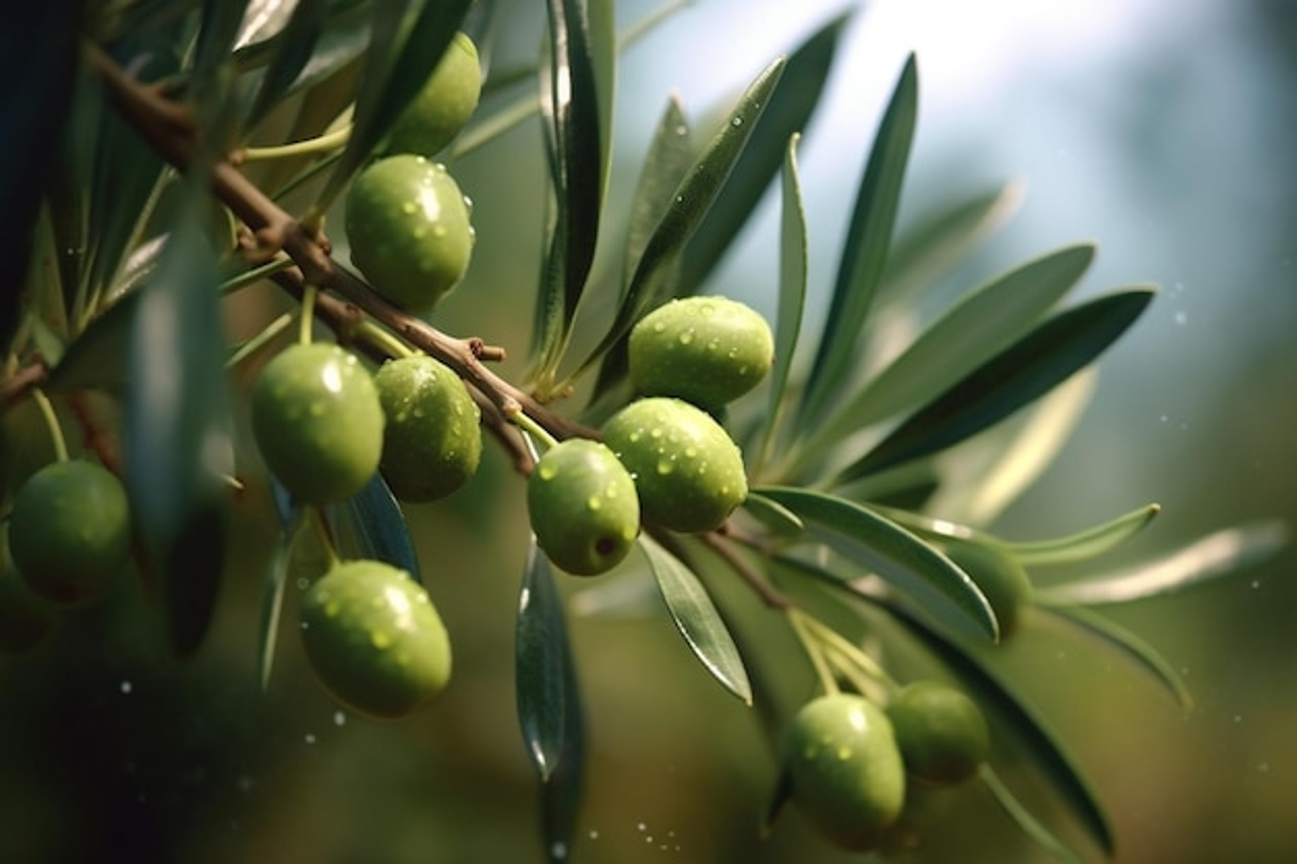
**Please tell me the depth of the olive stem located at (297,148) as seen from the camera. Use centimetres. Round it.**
35 centimetres.

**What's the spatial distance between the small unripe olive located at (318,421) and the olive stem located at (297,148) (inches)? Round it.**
3 inches.

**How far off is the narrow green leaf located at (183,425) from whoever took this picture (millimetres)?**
260 millimetres.

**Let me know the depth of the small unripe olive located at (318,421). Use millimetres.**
291 millimetres.

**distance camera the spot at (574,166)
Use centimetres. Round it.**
36 centimetres.

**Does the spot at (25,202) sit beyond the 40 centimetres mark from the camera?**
No.

